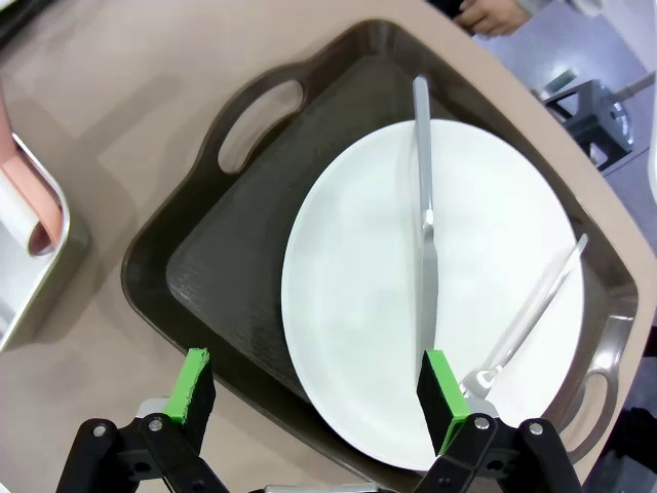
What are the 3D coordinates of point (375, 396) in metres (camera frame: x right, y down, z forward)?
(0.030, 0.095, 0.233)

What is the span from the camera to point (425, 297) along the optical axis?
0.824ft

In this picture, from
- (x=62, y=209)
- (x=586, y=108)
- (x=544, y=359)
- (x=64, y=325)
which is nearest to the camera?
(x=62, y=209)

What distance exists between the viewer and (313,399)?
216mm

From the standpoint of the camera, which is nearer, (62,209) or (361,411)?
(62,209)

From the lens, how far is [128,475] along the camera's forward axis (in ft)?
0.257

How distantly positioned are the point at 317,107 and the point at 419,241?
126 mm

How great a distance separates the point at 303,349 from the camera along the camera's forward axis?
221mm

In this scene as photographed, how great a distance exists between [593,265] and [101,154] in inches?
17.35

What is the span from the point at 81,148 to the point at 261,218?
0.495 feet

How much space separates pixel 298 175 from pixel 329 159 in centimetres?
2.6

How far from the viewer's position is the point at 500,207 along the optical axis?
27.1 centimetres

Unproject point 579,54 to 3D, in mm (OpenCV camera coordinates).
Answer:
(1303, -1034, 1428)

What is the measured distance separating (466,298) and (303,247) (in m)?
0.125

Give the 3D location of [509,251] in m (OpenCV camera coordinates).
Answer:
(0.142, -0.002, 0.270)

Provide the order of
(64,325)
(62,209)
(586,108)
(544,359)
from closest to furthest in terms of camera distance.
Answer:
(62,209) < (64,325) < (544,359) < (586,108)

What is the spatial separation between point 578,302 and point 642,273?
17.3 centimetres

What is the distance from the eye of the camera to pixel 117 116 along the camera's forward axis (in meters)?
0.236

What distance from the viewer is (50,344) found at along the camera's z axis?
0.207 m

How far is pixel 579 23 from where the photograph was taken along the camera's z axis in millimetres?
1493

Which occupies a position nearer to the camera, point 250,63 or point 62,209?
point 62,209

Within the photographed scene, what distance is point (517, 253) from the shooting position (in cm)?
27.1

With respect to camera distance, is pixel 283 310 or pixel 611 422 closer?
pixel 283 310
